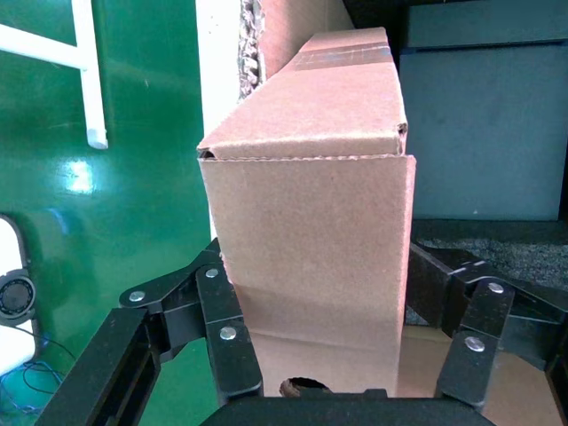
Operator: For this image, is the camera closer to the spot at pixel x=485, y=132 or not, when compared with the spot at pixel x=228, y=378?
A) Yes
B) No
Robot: B)
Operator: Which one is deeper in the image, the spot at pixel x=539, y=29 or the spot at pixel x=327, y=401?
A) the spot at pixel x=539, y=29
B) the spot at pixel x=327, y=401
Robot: A)
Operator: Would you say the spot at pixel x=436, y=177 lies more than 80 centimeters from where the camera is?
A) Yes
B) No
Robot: B)
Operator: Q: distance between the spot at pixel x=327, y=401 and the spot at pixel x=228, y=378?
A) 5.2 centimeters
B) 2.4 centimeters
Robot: B)
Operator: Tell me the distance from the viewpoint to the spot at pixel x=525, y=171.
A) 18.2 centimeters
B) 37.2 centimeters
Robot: B)
